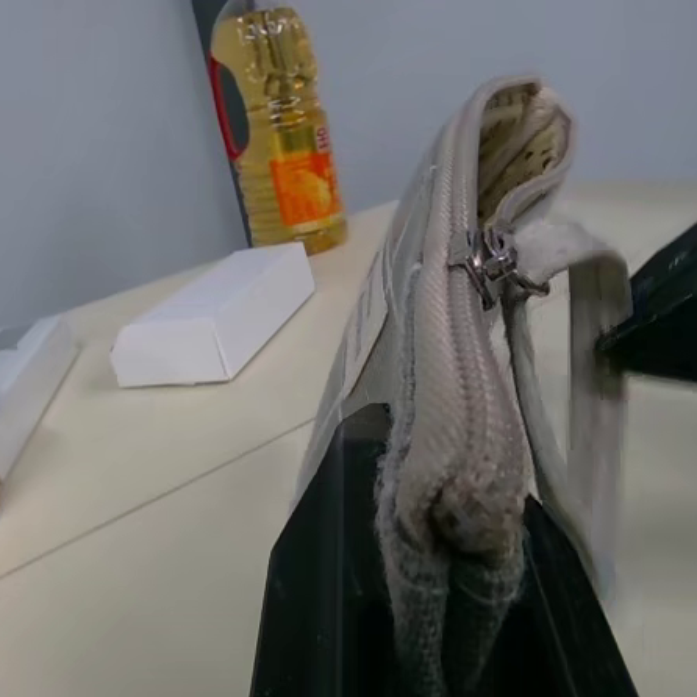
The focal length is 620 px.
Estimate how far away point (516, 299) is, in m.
0.091
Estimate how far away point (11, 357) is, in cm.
39.3
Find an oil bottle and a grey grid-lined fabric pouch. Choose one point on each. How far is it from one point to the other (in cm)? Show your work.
Oil bottle: at (285, 164), depth ≈ 57.4 cm
Grey grid-lined fabric pouch: at (469, 243), depth ≈ 8.7 cm
Difference in the image plane ≈ 19.1 cm
Depth difference = 57.4 - 8.7 = 48.7 cm
Distance = √(difference in the image plane² + depth difference²) = √(19.1² + 48.7²) = 52.3 cm
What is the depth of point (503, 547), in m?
0.057
